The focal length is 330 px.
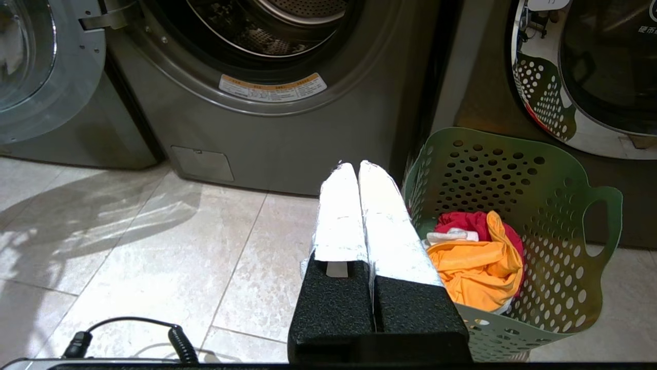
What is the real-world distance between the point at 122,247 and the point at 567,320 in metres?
1.004

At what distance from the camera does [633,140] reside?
59.3 cm

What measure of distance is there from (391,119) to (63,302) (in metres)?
0.894

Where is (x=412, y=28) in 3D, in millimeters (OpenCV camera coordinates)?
(145, -277, 581)

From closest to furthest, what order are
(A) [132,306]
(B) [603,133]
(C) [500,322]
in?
(C) [500,322] → (B) [603,133] → (A) [132,306]

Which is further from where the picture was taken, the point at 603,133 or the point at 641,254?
the point at 641,254

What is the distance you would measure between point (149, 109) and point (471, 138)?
2.541 ft

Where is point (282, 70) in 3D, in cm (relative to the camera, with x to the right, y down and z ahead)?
(-10.4, -25.3, 72.9)

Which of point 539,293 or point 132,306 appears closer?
point 539,293

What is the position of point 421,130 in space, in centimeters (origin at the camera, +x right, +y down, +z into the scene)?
(21.6, -12.9, 78.2)

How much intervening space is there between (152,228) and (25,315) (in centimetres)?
32.4

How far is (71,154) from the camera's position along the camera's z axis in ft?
3.435

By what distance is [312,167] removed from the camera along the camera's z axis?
890mm

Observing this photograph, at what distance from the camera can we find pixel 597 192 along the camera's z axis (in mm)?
543

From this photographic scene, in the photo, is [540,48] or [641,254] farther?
[641,254]

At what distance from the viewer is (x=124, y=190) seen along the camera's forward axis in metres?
1.028

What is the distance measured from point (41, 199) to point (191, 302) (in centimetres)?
64.4

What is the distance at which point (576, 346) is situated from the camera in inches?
27.87

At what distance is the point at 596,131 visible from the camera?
599 mm

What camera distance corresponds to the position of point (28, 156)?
3.554ft

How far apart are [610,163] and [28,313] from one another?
1.323 metres

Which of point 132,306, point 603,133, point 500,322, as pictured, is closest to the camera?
point 500,322

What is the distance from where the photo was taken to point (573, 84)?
554 mm
